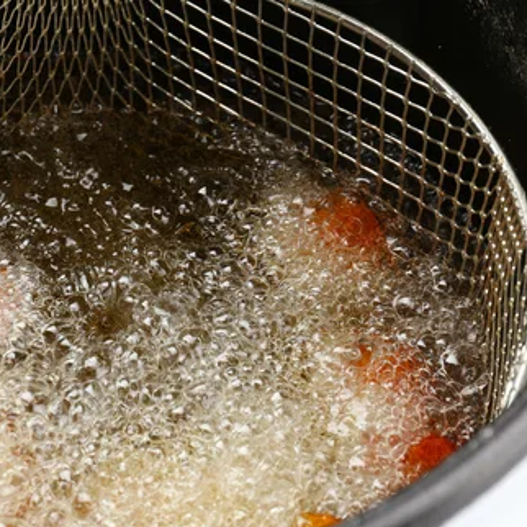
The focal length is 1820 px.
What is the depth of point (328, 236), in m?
0.467
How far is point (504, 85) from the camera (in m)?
0.460
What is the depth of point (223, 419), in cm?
43.5
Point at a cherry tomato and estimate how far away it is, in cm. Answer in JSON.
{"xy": [349, 225], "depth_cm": 46.7}
